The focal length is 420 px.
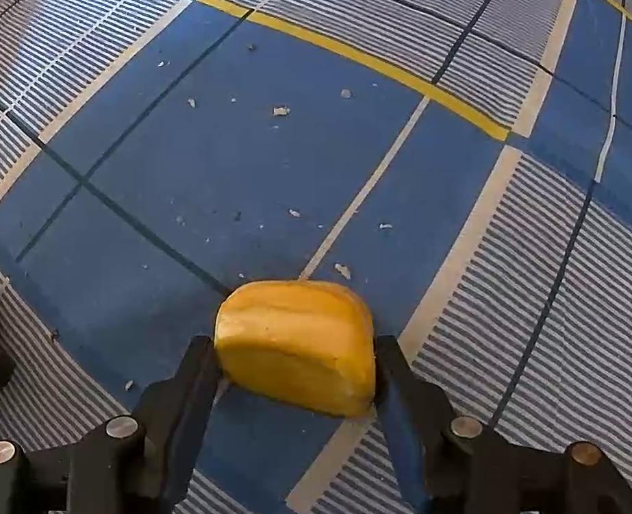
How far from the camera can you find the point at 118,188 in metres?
0.15

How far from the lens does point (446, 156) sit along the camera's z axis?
0.15 meters

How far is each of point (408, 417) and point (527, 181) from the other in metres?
0.10

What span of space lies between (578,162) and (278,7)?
0.498 feet

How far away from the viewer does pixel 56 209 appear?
0.470 feet

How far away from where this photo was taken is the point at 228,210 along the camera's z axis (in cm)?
14.2

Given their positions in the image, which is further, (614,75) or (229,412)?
(614,75)

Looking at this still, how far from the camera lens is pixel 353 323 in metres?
0.10

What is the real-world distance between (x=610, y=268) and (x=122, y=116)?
0.672 ft

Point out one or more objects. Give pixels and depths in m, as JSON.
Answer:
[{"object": "yellow fruit wedge", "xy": [298, 345], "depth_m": 0.101}]

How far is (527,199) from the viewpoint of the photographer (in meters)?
0.14

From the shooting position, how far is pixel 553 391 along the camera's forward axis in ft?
0.39

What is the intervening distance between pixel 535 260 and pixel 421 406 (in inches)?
3.01

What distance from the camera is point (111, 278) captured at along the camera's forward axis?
134 mm

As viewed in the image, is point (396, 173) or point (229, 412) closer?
point (229, 412)

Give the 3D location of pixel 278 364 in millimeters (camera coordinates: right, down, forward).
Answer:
(-9, 28, 105)

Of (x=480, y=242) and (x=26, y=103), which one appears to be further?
(x=26, y=103)

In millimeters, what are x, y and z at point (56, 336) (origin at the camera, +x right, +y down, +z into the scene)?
(-91, 29, 127)
